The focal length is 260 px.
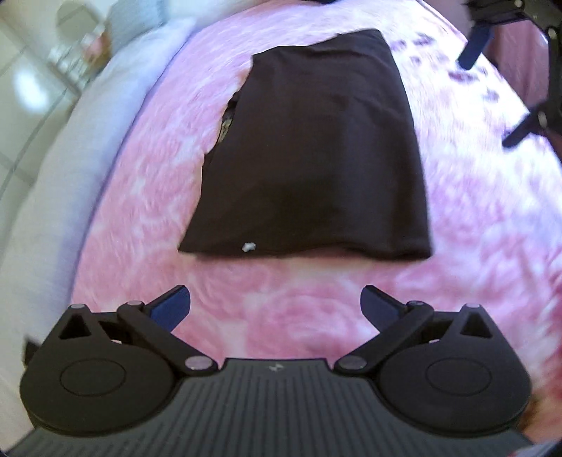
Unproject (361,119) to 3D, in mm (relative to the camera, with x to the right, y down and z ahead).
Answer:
(113, -147, 321)

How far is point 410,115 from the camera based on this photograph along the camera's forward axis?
294 mm

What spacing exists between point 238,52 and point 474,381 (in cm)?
83.8

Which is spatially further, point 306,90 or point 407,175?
point 306,90

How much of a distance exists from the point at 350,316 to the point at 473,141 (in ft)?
0.851

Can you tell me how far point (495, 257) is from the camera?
192 millimetres

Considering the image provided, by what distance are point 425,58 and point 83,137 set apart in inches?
36.35

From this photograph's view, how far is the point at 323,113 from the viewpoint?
13.93 inches

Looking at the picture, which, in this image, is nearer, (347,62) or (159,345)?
(159,345)

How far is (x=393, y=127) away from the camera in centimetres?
29.4

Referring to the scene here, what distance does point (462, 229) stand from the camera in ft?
0.722

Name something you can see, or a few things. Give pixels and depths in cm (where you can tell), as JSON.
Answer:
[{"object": "pink rose-patterned blanket", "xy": [148, 197], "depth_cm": 47.6}, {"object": "folded dark brown T-shirt", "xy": [313, 148], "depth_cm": 33.3}, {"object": "pale striped bedding", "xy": [53, 183]}, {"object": "small white tag", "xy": [248, 247], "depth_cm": 30.9}]

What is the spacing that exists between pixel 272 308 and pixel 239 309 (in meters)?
0.041

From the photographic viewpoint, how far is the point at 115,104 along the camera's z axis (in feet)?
2.251

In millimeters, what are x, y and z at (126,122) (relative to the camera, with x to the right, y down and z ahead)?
(-490, -342, 694)

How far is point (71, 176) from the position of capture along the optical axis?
0.558 meters

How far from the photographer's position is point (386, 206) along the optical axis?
0.260 metres

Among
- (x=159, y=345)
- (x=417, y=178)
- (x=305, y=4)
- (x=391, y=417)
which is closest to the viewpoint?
(x=391, y=417)
